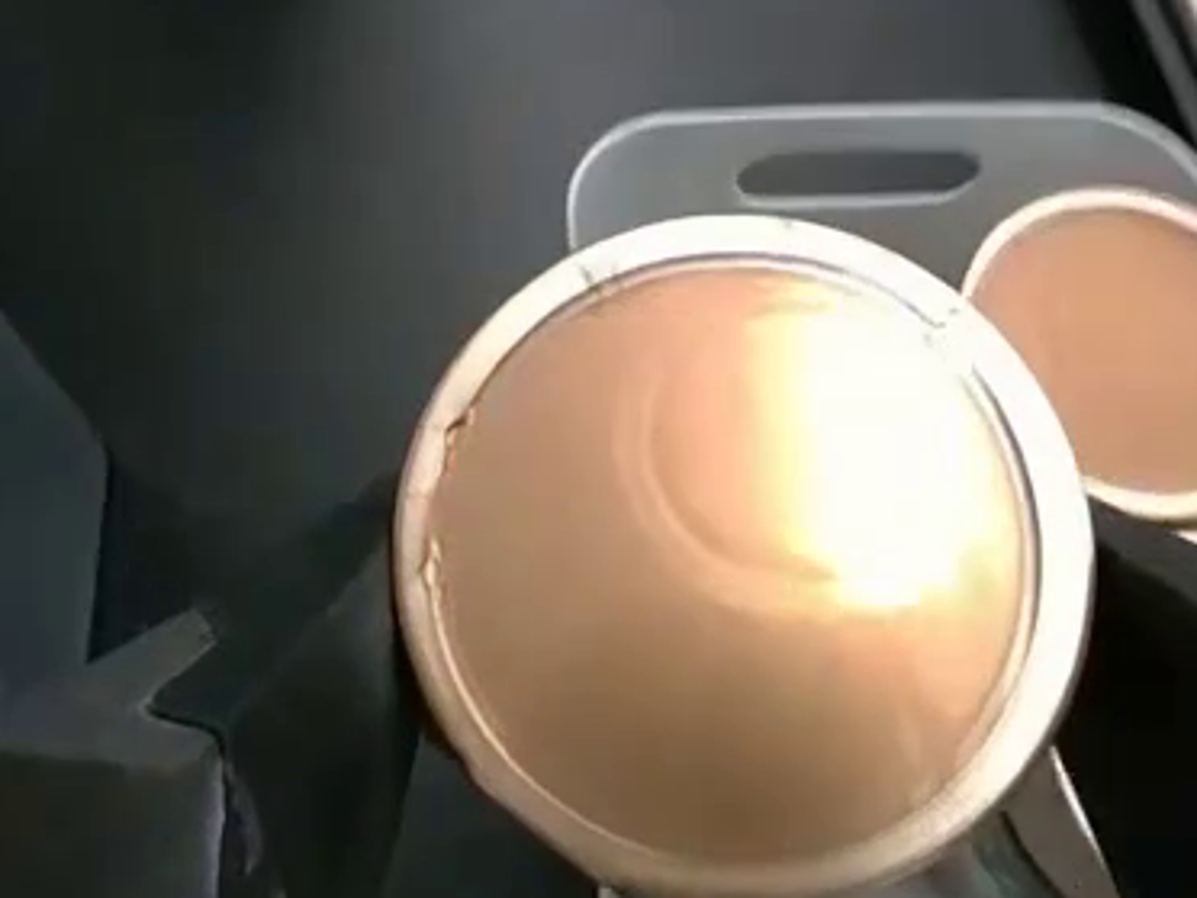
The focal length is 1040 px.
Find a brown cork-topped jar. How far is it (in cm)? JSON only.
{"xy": [744, 545], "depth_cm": 8.9}
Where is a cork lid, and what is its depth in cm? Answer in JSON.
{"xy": [468, 719], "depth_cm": 8.6}
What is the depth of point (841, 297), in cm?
9.5
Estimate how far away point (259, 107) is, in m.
0.328
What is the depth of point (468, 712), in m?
0.086
